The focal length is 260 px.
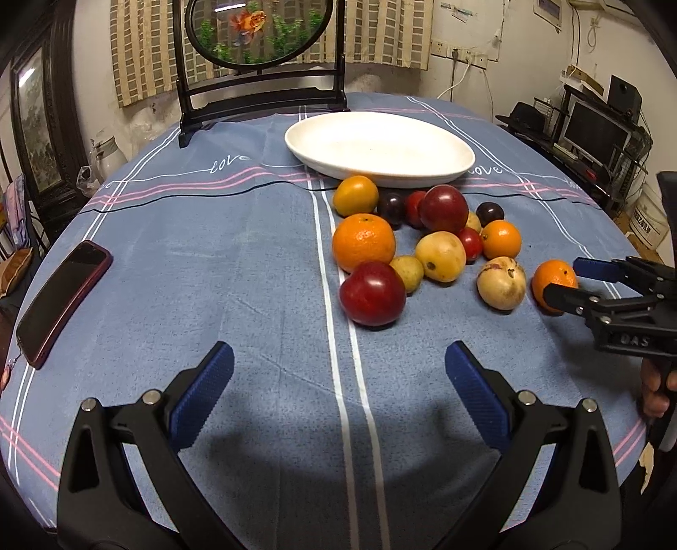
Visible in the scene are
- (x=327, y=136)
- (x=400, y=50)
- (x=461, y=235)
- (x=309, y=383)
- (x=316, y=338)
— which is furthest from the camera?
(x=400, y=50)

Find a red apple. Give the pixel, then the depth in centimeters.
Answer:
[372,293], 14.1 centimeters

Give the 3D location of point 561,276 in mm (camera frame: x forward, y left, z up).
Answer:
(149, -175, -6)

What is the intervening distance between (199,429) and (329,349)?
90mm

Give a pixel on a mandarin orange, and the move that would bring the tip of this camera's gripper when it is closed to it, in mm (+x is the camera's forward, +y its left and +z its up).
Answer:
[549, 273], offset (26, -167, 31)

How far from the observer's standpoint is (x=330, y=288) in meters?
0.177

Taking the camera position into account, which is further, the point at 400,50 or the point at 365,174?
the point at 400,50

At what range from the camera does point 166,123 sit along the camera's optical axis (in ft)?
3.009

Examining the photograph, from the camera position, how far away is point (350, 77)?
0.947 m

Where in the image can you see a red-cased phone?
(64, 296)

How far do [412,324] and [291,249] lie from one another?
107mm

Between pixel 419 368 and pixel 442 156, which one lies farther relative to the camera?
pixel 442 156

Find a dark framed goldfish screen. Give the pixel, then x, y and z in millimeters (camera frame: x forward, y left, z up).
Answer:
[258, 55], at (379, 163, 433)

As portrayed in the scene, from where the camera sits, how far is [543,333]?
14.7 cm

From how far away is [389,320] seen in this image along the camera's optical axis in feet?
0.485

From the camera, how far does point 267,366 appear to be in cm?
13.6

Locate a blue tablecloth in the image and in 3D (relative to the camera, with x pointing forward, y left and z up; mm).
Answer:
(212, 254), at (199, 106, 12)

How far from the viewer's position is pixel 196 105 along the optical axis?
0.905 meters

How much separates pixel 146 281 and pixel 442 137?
42.9 centimetres

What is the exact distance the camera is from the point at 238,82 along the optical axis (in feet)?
1.333

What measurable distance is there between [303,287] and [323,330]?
0.120ft

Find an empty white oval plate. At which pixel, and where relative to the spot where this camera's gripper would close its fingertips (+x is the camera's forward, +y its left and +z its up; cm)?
(381,148), offset (21.0, -6.1, 20.6)

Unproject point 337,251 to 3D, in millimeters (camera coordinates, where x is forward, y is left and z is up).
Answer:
(177, 1, 11)
